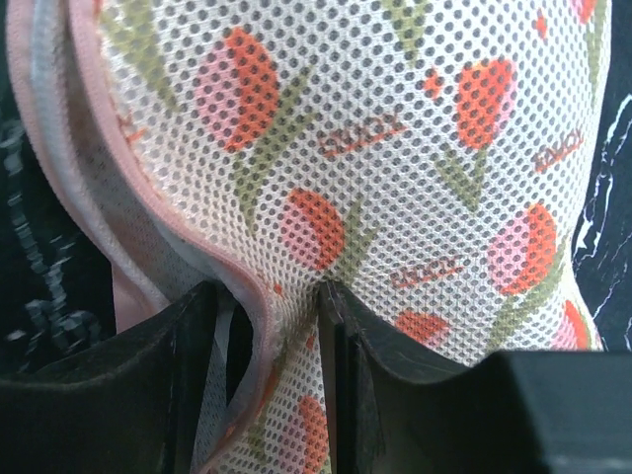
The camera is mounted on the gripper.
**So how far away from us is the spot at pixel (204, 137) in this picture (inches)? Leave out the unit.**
4.3

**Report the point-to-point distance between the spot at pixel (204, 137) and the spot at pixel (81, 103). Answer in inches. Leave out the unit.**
1.2

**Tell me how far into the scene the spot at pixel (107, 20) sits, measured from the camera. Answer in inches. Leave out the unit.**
3.6

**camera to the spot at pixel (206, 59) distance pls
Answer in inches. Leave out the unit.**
4.1

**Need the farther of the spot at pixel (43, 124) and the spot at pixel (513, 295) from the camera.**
spot at pixel (513, 295)

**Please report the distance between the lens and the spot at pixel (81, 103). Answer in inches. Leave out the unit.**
3.9

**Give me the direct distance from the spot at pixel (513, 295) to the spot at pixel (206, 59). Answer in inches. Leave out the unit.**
5.1

